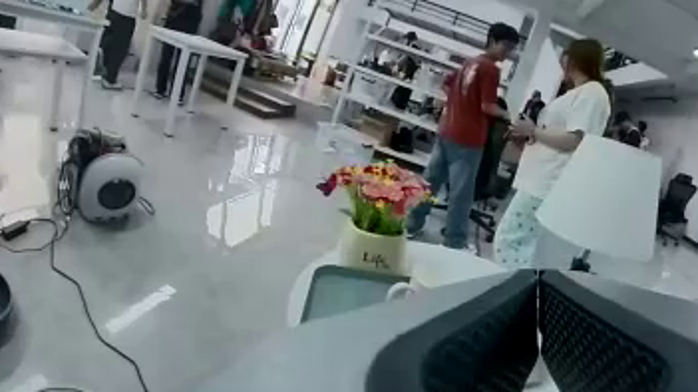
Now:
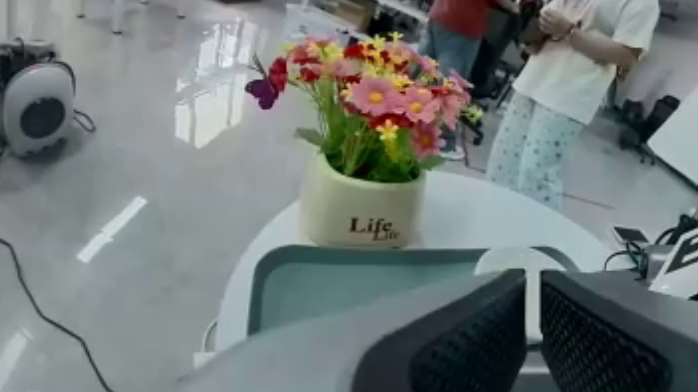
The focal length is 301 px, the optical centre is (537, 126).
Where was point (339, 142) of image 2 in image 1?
[361, 214]
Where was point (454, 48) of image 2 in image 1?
[462, 158]
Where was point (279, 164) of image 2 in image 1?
[312, 257]
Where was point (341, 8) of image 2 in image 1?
[365, 125]
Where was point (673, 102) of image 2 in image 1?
[686, 180]
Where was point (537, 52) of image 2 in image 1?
[522, 151]
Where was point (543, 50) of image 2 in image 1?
[525, 148]
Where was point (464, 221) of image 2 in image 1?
[435, 269]
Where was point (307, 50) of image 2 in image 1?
[345, 169]
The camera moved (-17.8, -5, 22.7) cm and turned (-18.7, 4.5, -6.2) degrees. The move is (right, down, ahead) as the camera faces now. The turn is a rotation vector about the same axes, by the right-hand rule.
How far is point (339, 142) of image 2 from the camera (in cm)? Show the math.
In image 1: (361, 214)
Lens distortion: too large to triangulate
Estimated depth ~ 23.4 cm
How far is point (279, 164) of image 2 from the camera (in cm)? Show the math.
In image 1: (312, 257)
Lens distortion: too large to triangulate
Estimated depth ~ 112.1 cm
